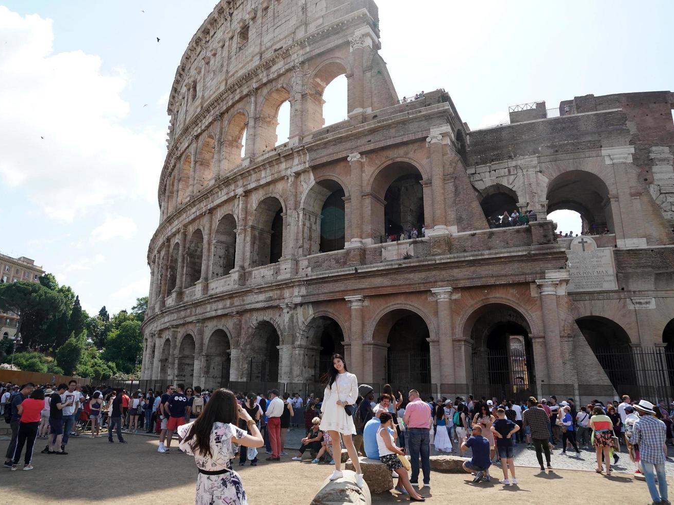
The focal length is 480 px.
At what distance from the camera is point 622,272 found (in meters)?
16.3

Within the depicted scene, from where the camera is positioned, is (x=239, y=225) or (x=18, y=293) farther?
(x=18, y=293)

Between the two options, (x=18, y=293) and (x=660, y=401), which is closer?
(x=660, y=401)

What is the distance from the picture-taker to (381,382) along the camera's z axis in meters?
15.8

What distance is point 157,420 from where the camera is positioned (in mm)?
14729

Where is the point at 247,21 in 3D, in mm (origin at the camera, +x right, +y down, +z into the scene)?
(-4656, -11985, 24638)

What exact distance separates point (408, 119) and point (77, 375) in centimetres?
5293

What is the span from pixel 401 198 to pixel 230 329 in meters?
8.82

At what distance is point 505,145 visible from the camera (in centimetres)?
1858

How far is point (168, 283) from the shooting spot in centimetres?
2641

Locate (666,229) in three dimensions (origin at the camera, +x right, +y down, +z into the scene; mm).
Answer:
(11172, -798, 16527)

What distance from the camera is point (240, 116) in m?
23.9

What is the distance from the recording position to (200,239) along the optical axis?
81.2 ft

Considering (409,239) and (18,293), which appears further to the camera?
(18,293)

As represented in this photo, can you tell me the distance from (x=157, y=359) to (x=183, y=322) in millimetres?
4247

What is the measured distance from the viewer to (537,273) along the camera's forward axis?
46.1 ft

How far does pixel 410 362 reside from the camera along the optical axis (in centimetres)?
1762

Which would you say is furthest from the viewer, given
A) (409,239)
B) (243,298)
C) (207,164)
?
(207,164)

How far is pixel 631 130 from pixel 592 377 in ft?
38.2

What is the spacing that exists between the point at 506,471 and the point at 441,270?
7961 mm

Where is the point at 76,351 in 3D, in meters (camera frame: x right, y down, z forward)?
(-30.49, 11.62, 55.14)

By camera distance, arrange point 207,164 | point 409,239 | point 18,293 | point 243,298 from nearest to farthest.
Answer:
point 409,239 < point 243,298 < point 207,164 < point 18,293

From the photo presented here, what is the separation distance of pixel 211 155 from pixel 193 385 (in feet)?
40.6
